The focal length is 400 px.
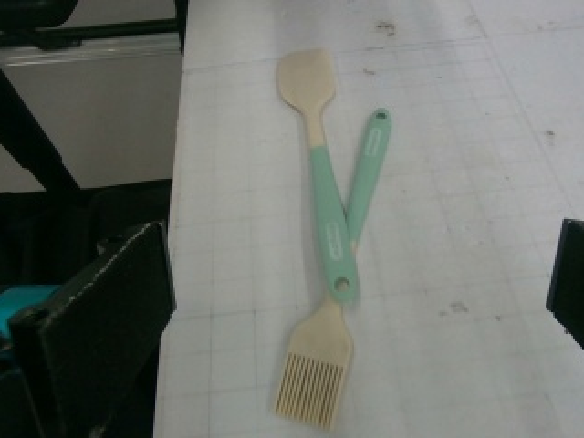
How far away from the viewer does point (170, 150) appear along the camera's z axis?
1112 mm

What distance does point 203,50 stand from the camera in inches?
13.08

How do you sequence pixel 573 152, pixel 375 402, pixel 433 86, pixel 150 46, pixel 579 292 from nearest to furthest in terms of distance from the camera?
pixel 579 292 < pixel 375 402 < pixel 573 152 < pixel 433 86 < pixel 150 46

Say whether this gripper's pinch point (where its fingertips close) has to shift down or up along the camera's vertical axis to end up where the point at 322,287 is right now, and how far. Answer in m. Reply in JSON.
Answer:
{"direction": "down", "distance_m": 0.032}

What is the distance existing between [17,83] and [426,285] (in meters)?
1.51

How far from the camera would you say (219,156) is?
276 millimetres

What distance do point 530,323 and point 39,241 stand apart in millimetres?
403

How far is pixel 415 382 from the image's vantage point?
0.20 meters

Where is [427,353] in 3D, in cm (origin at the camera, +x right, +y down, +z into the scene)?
(7.1, 7.0, 20.1)

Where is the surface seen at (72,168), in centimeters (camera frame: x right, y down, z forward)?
(-59.6, -13.6, 111.6)

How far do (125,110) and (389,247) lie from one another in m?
1.16

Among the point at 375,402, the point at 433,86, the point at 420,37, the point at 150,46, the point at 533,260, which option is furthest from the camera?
the point at 150,46

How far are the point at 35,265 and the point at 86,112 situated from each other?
3.276 ft

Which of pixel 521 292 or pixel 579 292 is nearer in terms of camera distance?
pixel 579 292

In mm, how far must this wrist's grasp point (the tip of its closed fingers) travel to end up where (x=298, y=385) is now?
115

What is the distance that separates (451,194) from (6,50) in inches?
64.81

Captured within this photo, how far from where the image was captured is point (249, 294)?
226mm

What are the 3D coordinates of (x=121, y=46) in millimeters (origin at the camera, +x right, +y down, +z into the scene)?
(-561, -570, 1342)

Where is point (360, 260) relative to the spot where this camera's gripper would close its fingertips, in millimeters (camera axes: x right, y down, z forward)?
(24, 18, 118)

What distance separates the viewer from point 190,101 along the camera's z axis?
0.30m

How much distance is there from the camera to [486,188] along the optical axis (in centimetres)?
24.4

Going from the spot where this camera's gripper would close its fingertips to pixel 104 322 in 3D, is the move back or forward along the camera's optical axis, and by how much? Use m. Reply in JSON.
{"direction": "back", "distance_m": 0.042}

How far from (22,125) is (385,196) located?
47.5 centimetres

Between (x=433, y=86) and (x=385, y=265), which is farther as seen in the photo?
(x=433, y=86)

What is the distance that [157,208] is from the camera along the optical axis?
415mm

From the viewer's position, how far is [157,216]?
1.339ft

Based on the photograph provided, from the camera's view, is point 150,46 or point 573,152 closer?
point 573,152
